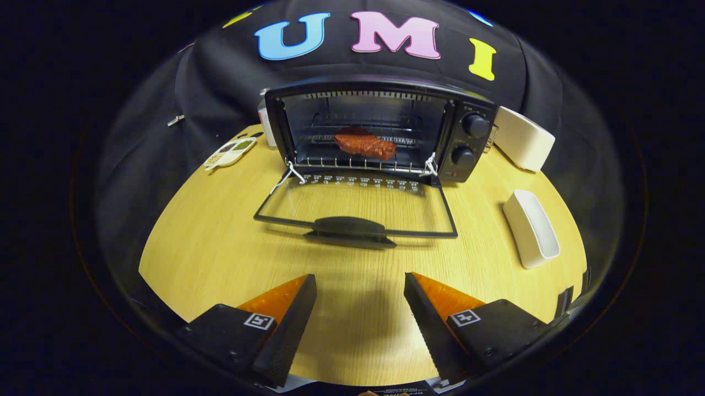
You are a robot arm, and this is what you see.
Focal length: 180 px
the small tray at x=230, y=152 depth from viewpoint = 409 millimeters
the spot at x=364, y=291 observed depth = 186 millimeters
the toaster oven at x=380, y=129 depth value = 351 millimeters
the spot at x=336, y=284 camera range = 195 millimeters
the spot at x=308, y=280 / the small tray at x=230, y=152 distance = 498 millimeters
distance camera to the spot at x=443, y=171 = 267 millimeters
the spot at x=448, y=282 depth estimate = 184 millimeters
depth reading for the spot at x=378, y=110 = 362 millimeters
